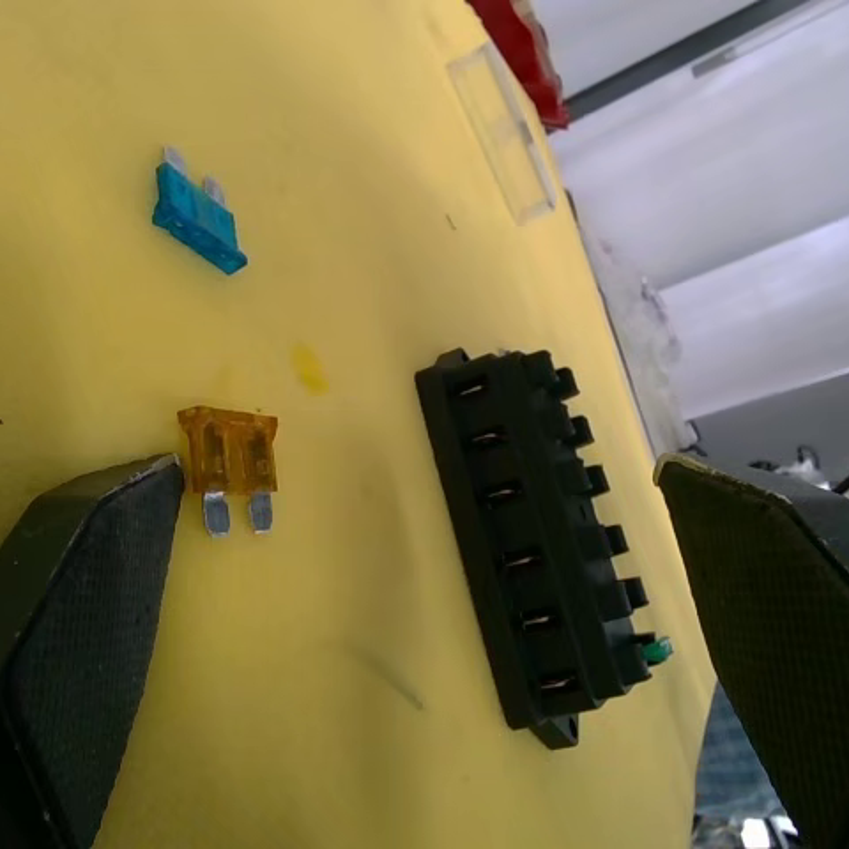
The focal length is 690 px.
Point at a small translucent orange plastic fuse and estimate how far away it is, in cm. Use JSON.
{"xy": [229, 441], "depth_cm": 10.9}
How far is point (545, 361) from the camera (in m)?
0.181
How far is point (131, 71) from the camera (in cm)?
12.8
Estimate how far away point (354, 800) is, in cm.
10.7
